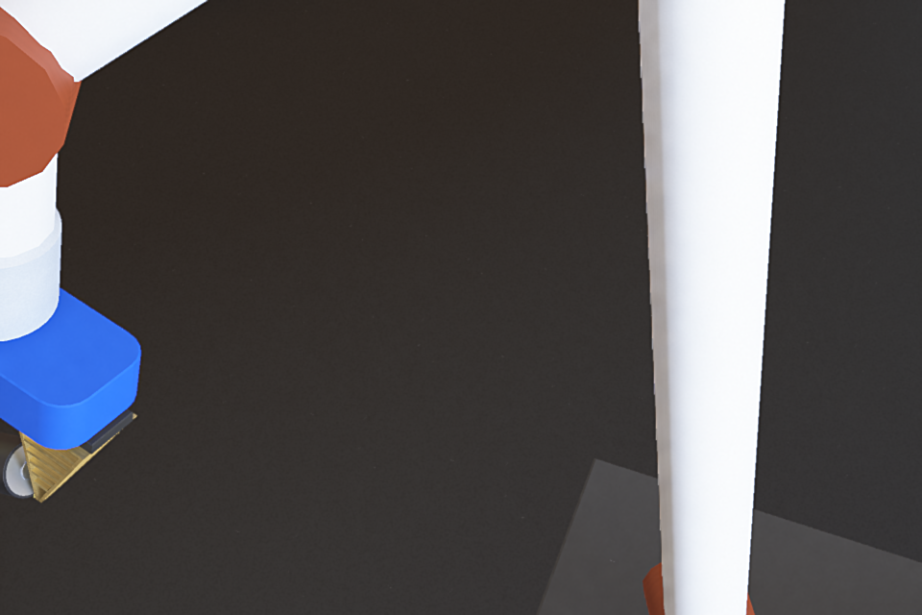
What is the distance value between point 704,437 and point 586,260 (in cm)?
175.2

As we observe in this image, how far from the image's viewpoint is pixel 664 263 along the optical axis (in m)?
0.431

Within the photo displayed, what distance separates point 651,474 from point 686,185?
59.48 inches

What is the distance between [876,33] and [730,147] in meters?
2.851

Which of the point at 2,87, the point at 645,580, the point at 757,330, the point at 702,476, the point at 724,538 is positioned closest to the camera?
the point at 2,87

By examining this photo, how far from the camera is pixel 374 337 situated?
2054 millimetres

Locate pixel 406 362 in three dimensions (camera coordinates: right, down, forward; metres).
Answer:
(-0.100, 0.102, 2.011)

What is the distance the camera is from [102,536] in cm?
171.8

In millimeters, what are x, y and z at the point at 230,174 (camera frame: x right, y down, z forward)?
(-505, -292, 2393)

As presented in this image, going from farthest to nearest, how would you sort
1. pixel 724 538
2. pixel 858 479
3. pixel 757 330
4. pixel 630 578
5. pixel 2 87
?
pixel 858 479 > pixel 630 578 > pixel 724 538 > pixel 757 330 > pixel 2 87

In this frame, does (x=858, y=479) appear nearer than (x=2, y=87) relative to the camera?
No

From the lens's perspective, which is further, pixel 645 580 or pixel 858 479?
pixel 858 479

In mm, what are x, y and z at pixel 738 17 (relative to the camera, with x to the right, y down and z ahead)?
(87, -91, 344)

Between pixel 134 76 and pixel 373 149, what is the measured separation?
25.63 inches

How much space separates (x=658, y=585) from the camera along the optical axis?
665 mm

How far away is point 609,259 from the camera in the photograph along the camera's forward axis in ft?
7.348

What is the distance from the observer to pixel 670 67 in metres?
0.363

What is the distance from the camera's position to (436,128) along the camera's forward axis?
2.549 m

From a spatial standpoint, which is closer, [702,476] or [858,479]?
[702,476]

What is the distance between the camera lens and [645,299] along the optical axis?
2.159m

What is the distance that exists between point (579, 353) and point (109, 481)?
864 millimetres

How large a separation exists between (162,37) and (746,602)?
8.140 feet

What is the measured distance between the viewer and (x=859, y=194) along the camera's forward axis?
2.432 meters
